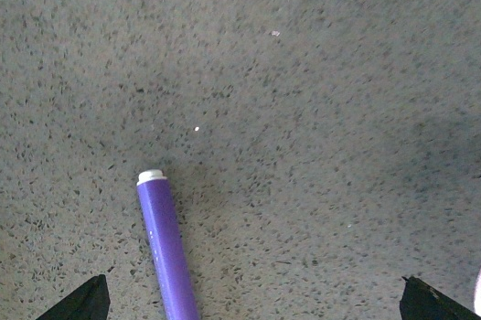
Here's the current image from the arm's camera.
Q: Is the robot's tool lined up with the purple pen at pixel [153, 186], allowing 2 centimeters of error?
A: No
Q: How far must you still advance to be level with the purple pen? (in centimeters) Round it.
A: 8
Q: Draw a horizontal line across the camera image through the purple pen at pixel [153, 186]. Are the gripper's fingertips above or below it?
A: Below
